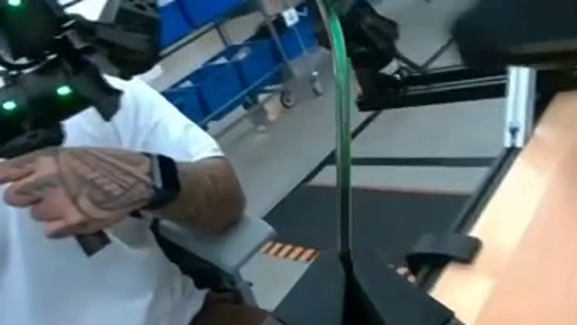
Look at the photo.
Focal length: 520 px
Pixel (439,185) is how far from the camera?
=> 2.17 m
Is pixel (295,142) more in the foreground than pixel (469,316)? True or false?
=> false
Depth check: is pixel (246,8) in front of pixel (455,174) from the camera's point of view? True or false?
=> false
